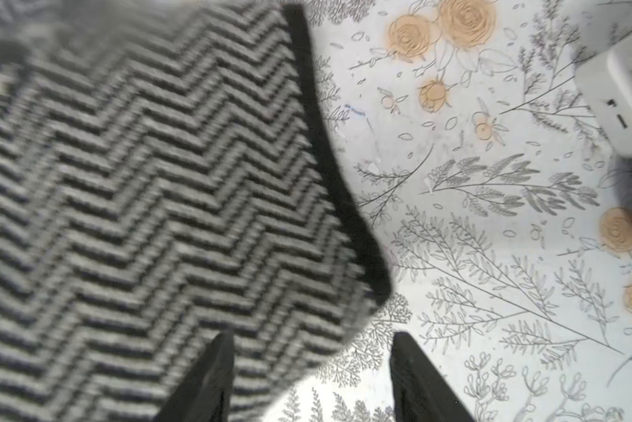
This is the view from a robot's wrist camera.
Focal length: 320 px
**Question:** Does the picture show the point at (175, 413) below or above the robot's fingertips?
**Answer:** below

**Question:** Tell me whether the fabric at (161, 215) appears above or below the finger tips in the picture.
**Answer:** above

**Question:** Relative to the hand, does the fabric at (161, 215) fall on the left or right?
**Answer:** left

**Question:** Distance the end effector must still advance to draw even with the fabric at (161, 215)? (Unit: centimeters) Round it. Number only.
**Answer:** 9

